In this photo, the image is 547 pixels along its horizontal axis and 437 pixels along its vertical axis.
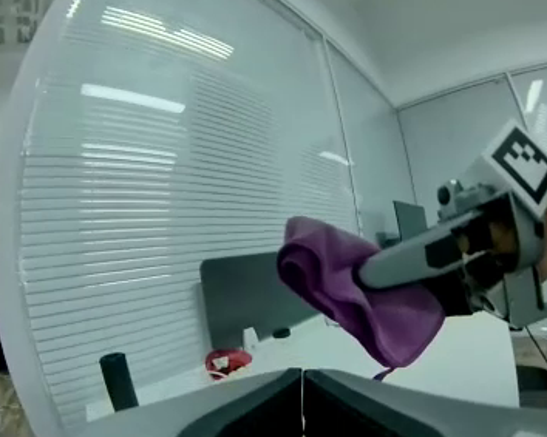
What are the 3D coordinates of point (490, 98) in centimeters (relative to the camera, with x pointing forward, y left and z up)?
(155.5, -192.6, 121.7)

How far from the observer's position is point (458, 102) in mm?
1771

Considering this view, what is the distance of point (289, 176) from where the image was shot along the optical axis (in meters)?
0.887

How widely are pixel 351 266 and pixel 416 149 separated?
8.038ft

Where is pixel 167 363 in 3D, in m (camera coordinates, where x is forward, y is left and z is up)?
(0.459, 0.255, -0.325)

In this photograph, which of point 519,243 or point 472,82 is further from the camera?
point 472,82

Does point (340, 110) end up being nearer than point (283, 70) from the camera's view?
No

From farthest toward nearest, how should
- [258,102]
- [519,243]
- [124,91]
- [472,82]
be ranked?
[472,82]
[258,102]
[124,91]
[519,243]

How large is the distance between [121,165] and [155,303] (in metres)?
0.323

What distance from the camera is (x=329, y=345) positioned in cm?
50.9

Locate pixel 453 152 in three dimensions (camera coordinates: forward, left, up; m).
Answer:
(1.818, -1.647, 0.687)

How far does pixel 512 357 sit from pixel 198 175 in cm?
82.7

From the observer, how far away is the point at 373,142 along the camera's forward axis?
5.023ft

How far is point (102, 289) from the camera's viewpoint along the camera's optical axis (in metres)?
0.421

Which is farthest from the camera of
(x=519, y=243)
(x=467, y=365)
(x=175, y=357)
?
(x=175, y=357)

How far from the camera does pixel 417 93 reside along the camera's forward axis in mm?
1991

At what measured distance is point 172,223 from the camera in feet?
1.842

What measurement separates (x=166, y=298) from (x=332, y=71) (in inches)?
59.25

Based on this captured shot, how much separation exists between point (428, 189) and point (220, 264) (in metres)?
2.185

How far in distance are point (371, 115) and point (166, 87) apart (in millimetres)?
1503

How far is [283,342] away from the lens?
0.578 meters

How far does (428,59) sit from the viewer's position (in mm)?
1886

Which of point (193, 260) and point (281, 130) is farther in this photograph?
point (281, 130)
